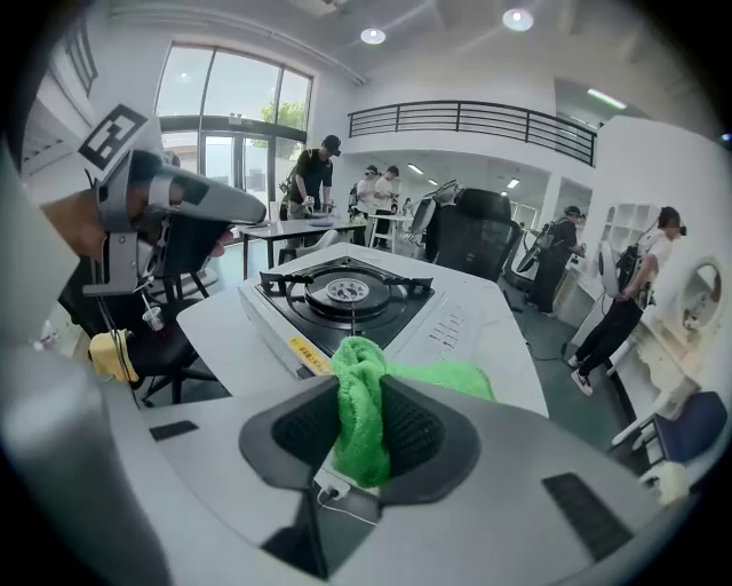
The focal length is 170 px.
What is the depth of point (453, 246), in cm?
105.8
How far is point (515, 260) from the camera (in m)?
2.52
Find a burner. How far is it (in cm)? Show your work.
Position in the image: (341, 290)
Edge pixels: (326, 289), (367, 292)
Span in the image = √((367 - 326)² + (292 - 289)²) = 41 px
True span ≈ 6.3 cm
Distance from the camera = focal length × true span / span in the image = 170 × 6.3 / 41 = 26.1 cm
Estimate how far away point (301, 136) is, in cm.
344.2
